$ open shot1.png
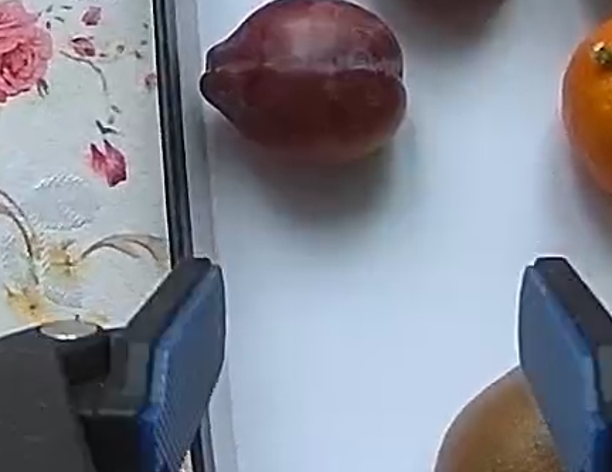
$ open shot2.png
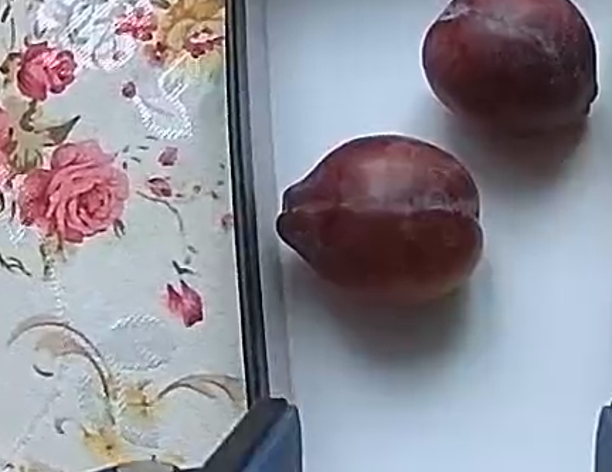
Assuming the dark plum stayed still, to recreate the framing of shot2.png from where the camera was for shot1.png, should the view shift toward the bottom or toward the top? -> Toward the top
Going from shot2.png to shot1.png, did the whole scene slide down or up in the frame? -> Up
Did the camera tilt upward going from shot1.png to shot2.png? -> Yes
